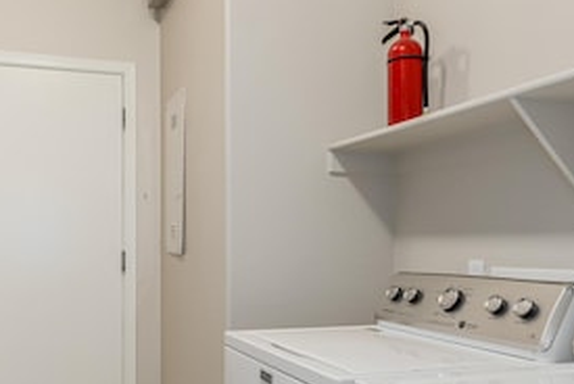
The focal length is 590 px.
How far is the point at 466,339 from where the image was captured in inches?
58.3

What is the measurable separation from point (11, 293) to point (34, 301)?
114 millimetres

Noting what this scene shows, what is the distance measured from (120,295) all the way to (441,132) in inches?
72.1

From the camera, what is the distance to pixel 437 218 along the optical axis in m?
1.97

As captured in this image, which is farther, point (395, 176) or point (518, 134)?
point (395, 176)

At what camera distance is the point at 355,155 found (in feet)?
6.95

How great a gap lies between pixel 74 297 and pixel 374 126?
1.68 meters

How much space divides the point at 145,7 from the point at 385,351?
231cm

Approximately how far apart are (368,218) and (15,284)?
1.73 meters

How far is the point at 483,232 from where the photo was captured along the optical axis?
1.77 meters

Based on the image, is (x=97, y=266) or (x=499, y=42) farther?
(x=97, y=266)

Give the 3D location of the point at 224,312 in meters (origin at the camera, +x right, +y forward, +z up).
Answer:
(-0.22, 1.95, -0.41)

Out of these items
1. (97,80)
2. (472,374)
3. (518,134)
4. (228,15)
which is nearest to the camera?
(472,374)

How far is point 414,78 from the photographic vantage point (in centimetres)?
189

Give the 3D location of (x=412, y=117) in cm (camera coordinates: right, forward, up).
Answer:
(37, 187, 22)

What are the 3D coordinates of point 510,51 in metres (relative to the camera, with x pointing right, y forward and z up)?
(0.61, 1.76, 0.39)

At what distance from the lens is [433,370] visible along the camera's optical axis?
1.18m

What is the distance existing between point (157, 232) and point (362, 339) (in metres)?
1.66

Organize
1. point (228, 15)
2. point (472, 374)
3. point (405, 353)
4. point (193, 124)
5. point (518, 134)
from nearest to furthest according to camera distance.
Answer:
point (472, 374) → point (405, 353) → point (518, 134) → point (228, 15) → point (193, 124)

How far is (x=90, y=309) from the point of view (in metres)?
2.82

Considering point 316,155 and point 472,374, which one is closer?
point 472,374

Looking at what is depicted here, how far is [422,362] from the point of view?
126 centimetres

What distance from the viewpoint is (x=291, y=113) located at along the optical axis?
2050 mm
